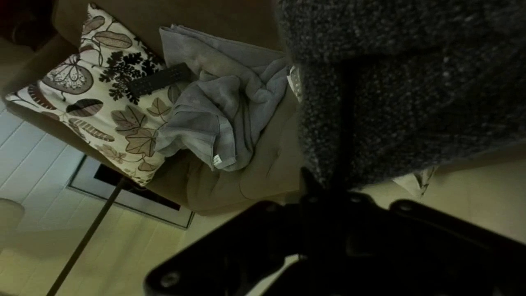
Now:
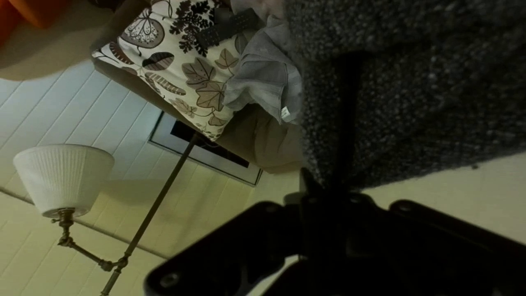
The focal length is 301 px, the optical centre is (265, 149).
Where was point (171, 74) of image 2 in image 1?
[99, 120]
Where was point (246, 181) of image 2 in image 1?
[177, 224]
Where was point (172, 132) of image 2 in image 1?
[96, 176]
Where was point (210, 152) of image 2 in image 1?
[139, 196]
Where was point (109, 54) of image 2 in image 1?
[27, 98]
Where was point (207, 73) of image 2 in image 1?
[138, 120]
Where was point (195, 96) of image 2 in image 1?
[125, 142]
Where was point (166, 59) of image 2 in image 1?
[93, 106]
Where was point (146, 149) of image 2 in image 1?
[63, 195]
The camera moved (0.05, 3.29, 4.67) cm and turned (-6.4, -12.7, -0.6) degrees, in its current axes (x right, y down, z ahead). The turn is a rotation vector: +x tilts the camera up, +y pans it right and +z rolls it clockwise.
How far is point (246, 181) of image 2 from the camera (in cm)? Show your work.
Same point in image 1: (177, 224)
Lens distortion: small
With the camera's turn undone = (177, 224) rotated by (6.4, 12.7, 0.6) degrees = (247, 186)
Disparity in y = 186 - 181 = 5 px, too small to triangulate
Estimated depth: about 141.3 cm
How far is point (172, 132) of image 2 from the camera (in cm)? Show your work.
Same point in image 1: (96, 176)
Lens distortion: small
With the camera's turn undone = (96, 176) rotated by (6.4, 12.7, 0.6) degrees = (176, 140)
Disparity in y = 140 - 132 = 8 px, too small to triangulate
Estimated depth: about 130.0 cm
